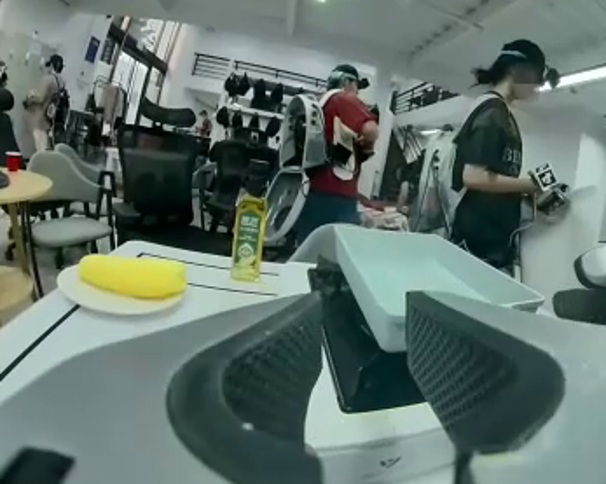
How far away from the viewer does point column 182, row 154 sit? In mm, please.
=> ~1498 millimeters.
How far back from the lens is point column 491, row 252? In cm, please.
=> ~79.9 centimeters.
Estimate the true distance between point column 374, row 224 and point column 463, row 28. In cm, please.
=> ~234.2 centimeters.
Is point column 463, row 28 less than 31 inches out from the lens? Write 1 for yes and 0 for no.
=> 0
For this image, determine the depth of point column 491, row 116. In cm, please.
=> ~69.5 centimeters.
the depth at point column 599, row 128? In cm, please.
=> ~227.0 centimeters.
